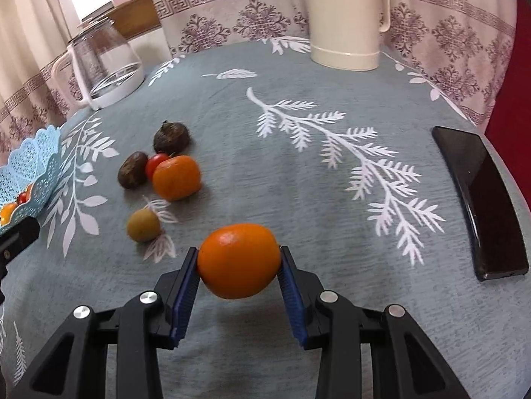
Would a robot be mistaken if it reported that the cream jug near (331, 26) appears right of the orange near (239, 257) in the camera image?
No
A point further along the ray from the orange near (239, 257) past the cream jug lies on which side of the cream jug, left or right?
Right
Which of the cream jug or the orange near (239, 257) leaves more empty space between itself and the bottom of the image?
The cream jug
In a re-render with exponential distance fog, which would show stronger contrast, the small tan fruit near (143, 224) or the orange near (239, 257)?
The orange
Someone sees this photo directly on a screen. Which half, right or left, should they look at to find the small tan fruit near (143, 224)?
Left
